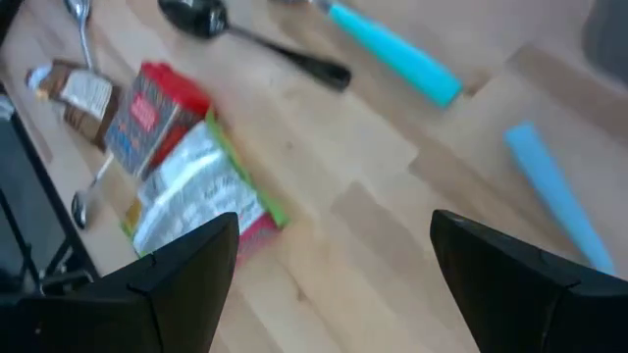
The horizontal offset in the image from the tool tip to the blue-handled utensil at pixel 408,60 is 50 mm right.
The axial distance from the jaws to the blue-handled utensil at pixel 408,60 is 118 mm.
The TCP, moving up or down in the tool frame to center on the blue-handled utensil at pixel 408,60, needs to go 53 mm up.
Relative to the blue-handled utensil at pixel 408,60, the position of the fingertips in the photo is lower.
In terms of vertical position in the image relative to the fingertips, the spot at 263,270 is further down.
